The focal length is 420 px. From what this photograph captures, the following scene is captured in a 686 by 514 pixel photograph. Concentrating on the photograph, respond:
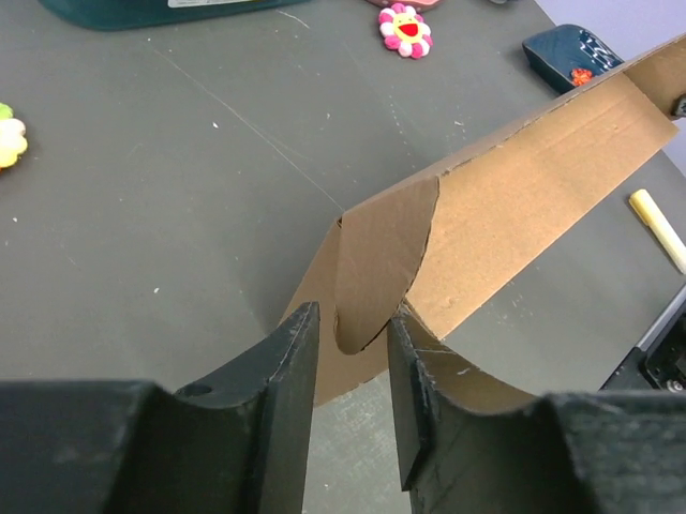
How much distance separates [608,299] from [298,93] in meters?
0.399

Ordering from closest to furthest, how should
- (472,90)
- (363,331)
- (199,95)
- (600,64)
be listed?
(363,331) < (199,95) < (472,90) < (600,64)

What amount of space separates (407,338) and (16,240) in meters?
0.303

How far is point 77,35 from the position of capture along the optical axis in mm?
360

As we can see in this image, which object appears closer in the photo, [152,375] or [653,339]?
[152,375]

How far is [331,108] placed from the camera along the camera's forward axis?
1.401 feet

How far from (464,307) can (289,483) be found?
10.6cm

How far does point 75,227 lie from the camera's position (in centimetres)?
30.0

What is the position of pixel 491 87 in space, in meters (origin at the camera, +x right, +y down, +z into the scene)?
(0.183, -0.219, 0.533)

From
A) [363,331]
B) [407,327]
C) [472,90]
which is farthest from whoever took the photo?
[472,90]

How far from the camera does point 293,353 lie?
96mm

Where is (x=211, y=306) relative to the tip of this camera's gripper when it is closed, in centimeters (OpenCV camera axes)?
(-10.3, 1.7, 16.3)

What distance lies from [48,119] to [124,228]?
0.110m

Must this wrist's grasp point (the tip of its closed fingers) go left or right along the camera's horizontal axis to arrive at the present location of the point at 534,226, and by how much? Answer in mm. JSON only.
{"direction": "right", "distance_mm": 87}

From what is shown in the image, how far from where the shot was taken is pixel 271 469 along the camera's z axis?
6.5 cm

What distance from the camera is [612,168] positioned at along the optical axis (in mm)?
235

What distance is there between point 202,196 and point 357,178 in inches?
5.72

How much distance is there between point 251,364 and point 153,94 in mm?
354

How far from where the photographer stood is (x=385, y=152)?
1.408ft

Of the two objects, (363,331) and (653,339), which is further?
(653,339)

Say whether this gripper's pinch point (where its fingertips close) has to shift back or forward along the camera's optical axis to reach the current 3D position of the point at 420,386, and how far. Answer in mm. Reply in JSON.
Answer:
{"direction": "back", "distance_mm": 71}

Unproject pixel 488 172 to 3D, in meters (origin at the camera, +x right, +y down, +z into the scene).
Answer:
(0.067, -0.041, 0.201)

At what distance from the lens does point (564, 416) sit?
0.105ft

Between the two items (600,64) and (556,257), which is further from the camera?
(600,64)

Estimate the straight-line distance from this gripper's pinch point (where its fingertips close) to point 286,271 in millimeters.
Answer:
201

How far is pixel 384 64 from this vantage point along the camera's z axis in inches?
18.89

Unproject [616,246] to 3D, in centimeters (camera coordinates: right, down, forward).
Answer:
(32.0, -1.3, 49.5)
